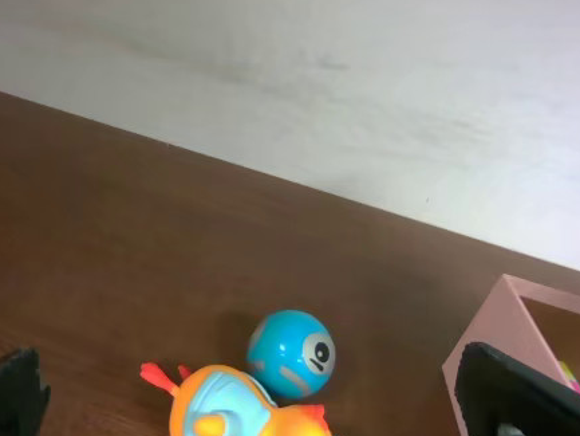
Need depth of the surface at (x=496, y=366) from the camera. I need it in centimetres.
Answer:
The camera is separated from the surface at (x=496, y=366) by 8.5 cm.
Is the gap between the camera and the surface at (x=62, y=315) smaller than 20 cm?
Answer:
No
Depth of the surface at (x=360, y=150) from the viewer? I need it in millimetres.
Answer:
The distance between the lens and the surface at (x=360, y=150) is 602 mm.
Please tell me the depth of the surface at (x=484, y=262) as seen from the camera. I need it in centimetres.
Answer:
In this image, the depth of the surface at (x=484, y=262) is roughly 57.3 cm.
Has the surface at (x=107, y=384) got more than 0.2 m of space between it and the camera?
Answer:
Yes
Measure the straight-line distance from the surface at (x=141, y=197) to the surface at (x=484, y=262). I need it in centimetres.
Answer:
The distance separating the surface at (x=141, y=197) and the surface at (x=484, y=262) is roughly 43.1 cm.
